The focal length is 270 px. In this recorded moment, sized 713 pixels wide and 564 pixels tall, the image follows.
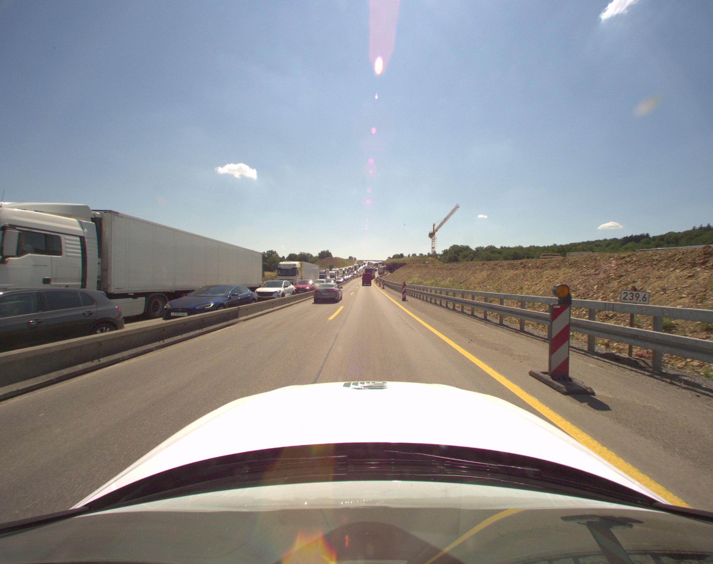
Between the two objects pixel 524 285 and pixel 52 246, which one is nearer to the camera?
pixel 52 246

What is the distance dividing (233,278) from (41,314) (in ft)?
42.9

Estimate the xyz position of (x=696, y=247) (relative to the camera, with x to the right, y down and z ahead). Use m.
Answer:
(14.82, -1.44, 11.80)

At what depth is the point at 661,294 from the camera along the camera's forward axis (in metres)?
10.6

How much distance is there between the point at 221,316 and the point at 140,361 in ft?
12.3

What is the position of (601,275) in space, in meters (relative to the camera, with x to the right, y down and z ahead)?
(12.78, -0.25, 14.19)

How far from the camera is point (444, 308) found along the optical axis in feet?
51.3

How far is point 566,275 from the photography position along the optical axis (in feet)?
55.2

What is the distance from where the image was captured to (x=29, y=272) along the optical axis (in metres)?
6.97

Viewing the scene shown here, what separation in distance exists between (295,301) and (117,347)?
1294 centimetres

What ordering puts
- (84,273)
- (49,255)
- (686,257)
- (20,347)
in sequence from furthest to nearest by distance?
(686,257) → (84,273) → (49,255) → (20,347)

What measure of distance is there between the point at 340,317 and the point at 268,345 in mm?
5080

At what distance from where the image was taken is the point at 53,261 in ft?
24.6

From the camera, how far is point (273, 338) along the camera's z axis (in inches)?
282

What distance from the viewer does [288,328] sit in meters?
8.89

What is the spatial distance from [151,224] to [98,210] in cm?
191

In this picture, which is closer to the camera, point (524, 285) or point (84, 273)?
point (84, 273)

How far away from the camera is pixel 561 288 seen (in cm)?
1571

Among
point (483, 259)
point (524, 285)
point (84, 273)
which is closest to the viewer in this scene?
point (84, 273)

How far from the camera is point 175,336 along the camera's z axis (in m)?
6.70

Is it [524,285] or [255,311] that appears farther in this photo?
[524,285]

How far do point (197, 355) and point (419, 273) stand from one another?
59.2 metres

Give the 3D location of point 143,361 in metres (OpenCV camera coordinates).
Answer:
(-4.26, 1.56, 5.21)
